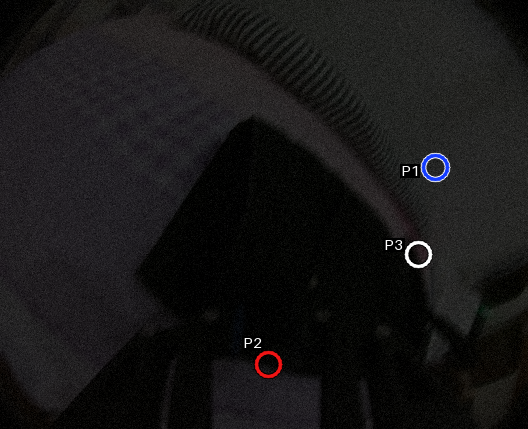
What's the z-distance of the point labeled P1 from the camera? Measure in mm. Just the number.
502

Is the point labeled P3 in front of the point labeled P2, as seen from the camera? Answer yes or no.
No.

